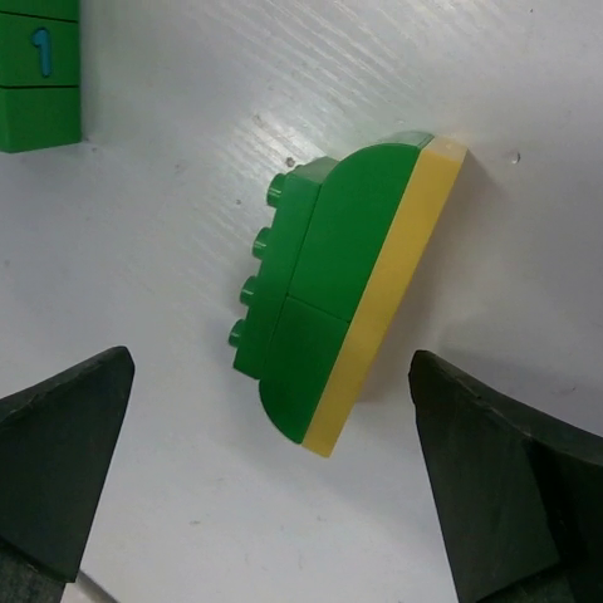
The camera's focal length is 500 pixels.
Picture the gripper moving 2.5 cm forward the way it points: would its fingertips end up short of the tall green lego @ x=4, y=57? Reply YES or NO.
YES
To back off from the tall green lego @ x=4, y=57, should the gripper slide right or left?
Right
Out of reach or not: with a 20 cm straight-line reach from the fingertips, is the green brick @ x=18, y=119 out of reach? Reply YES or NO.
NO
